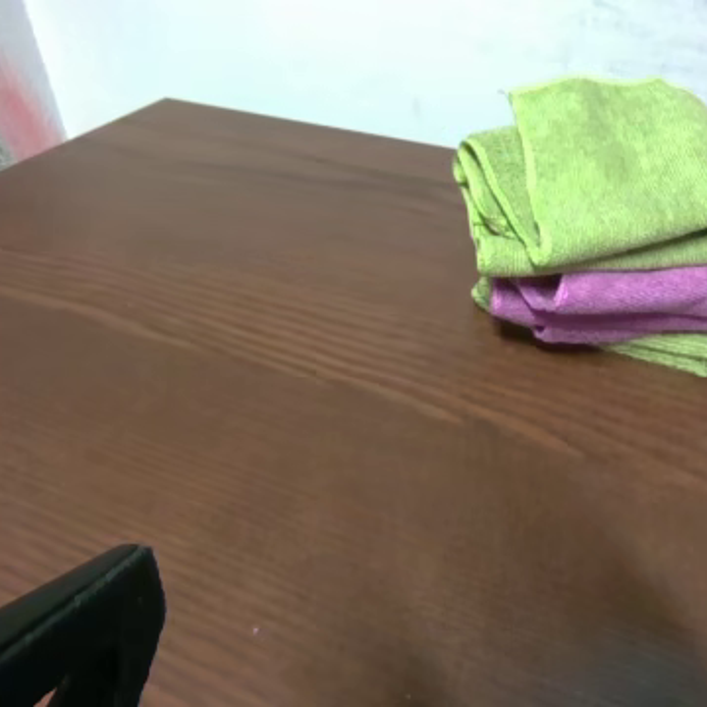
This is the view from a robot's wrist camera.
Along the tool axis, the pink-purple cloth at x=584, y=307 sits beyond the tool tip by 9 inches.
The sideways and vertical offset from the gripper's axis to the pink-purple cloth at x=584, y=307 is 3 inches to the right and 2 inches down.
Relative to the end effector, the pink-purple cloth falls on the right.
